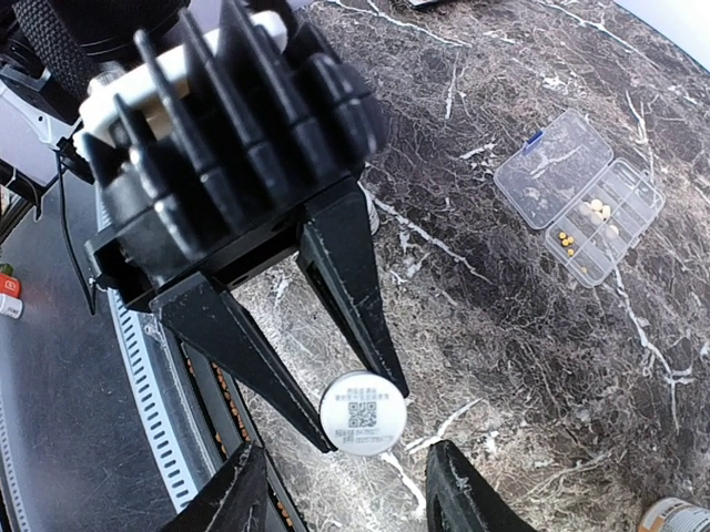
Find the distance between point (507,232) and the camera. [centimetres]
31.7 centimetres.
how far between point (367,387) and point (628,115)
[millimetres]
425 millimetres.
